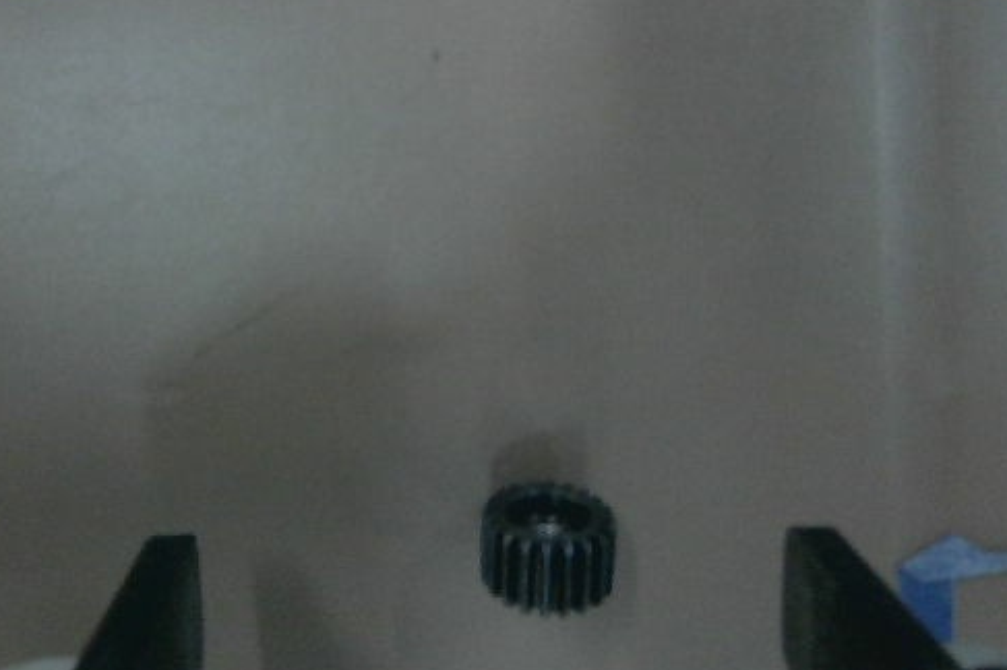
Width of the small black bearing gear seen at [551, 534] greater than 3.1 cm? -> No
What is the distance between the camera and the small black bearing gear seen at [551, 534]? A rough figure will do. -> Close to 15 cm.
